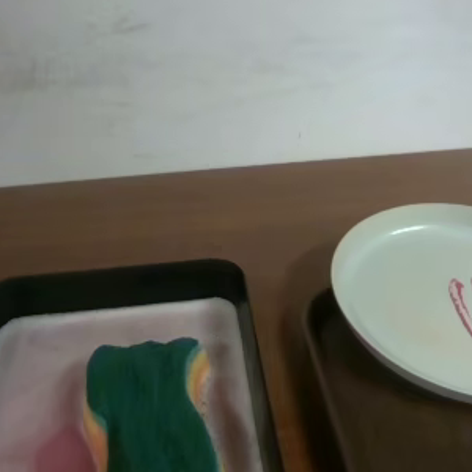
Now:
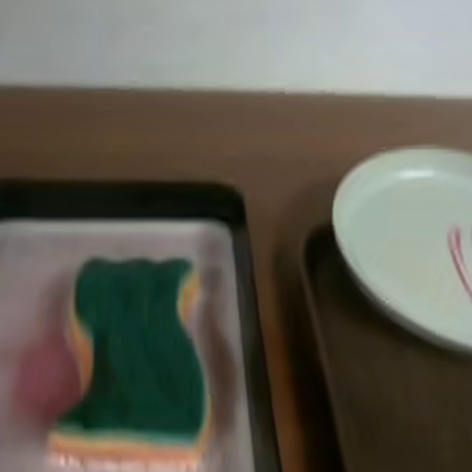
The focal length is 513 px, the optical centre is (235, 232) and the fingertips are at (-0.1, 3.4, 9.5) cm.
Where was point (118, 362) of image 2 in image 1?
[132, 450]
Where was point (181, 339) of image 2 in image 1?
[193, 419]
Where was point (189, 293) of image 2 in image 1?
[198, 372]
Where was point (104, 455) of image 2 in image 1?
out of view
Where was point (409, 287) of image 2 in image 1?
[416, 343]
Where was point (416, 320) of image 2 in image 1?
[426, 376]
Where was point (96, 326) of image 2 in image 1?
[109, 415]
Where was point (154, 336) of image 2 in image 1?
[166, 420]
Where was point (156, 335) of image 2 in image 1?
[168, 419]
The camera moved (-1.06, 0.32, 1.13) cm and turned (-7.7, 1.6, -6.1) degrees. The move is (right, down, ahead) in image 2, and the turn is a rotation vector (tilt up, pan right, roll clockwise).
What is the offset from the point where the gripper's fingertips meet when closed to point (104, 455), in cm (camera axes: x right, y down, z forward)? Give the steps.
Same point in image 1: out of view, so can't triangulate
Estimated depth ≈ 22.8 cm
Right of the camera = (x − centre x) × depth ÷ focal length = (104 − 235) × 22.8 ÷ 513 = -5.8 cm
Down from the camera = (y − centre y) × depth ÷ focal length = (455 − 232) × 22.8 ÷ 513 = 9.9 cm
From the fingertips = (right, down, depth) − fingertips = (-5.8, 9.9, 22.8) − (-0.1, 3.4, 9.5) = (-5.7, 6.5, 13.3) cm
Between the fingers? no
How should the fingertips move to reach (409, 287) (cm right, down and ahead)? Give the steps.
Same point in image 1: (416, 343)
Lens distortion: small
Without the rotation = (416, 343) rotated by (7.7, -1.6, 6.1) degrees = (388, 289)
Parallax in x = 388 − 409 = -21 px
Pixels from centre = 388 − 235 = 153 px
Depth = (focal length × move right − pixels from centre × move ahead) ÷ parallax = (513 × (-1.06) − 153 × 1.13) ÷ (-21) = (-543.78 − 172.89) ÷ (-21) = -716.67 ÷ (-21) = 34.1 cm
Right of the camera = (x − centre x) × depth ÷ focal length = (409 − 235) × 34.1 ÷ 513 = 11.6 cm
Down from the camera = (y − centre y) × depth ÷ focal length = (287 − 232) × 34.1 ÷ 513 = 3.7 cm
From the fingertips = (right, down, depth) − fingertips = (11.6, 3.7, 34.1) − (-0.1, 3.4, 9.5) = (11.7, 0.3, 24.6) cm
Between the fingers? no
